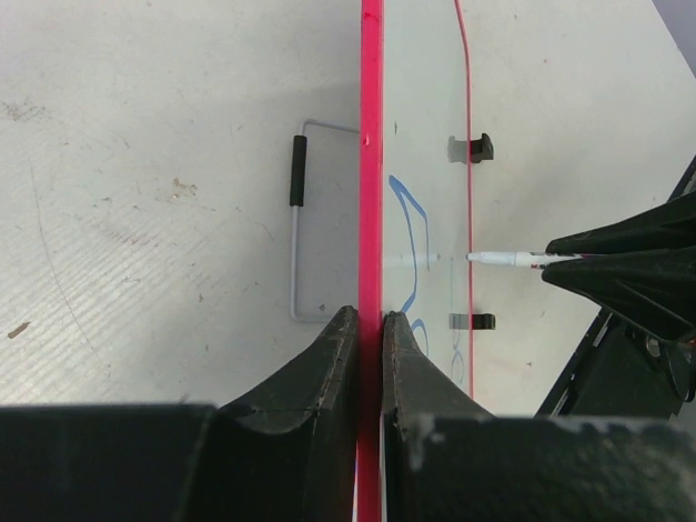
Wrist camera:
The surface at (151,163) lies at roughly 32.5 centimeters from the camera.
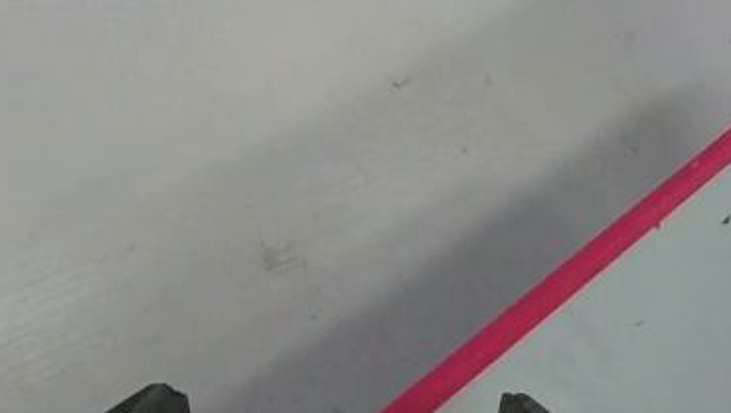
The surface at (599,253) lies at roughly 20.7 centimeters from the camera.
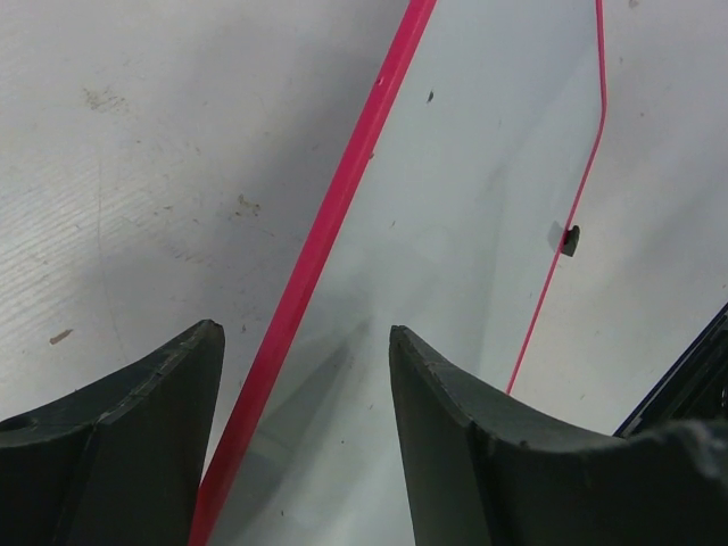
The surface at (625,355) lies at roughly 47.1 centimeters from the camera.
